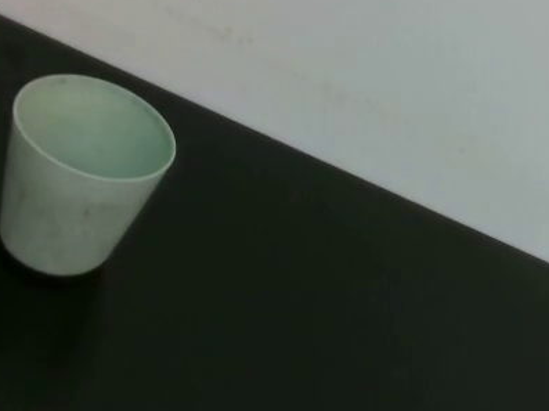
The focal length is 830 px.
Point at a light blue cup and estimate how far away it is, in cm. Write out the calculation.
Pixel: (91, 151)
Opposite edges: (75, 274), (100, 80)
Apparent size = √((100 - 75)² + (274 - 80)²) = 196 px
True size ≈ 10.5 cm
Distance from the camera = focal length · true size / apparent size = 830 · 10.5 / 196 = 44.5 cm
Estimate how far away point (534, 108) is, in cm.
62.5
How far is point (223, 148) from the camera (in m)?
0.603
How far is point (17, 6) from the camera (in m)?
0.598
